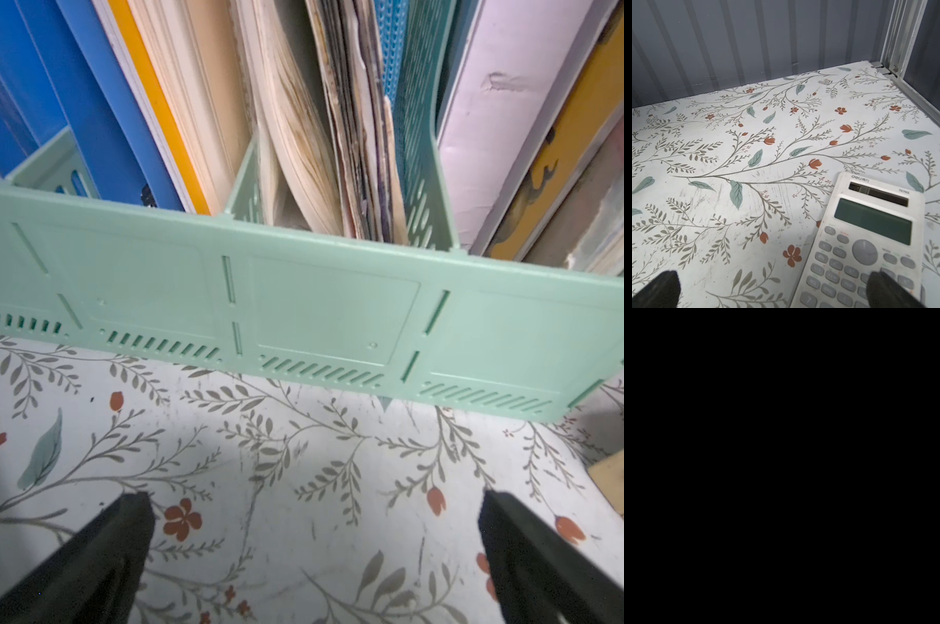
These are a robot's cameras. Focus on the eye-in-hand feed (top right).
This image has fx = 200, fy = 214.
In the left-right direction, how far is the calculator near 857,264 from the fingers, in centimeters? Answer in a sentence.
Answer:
Taken left-right from the claw, the calculator near 857,264 is located 6.4 centimeters to the right.
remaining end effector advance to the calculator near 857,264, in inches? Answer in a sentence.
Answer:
The calculator near 857,264 lies ahead of the gripper tips, along the gripper axis, by 1.9 inches.
